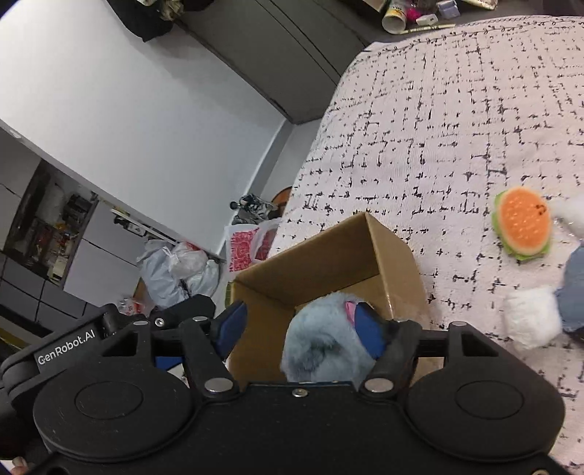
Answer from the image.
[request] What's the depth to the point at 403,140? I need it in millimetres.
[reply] 318 mm
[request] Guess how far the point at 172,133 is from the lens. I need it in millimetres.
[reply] 1123 mm
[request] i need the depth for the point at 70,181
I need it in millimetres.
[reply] 1834 mm
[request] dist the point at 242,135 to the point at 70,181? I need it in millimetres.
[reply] 1898 mm
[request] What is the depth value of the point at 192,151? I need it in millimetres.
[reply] 1209 mm
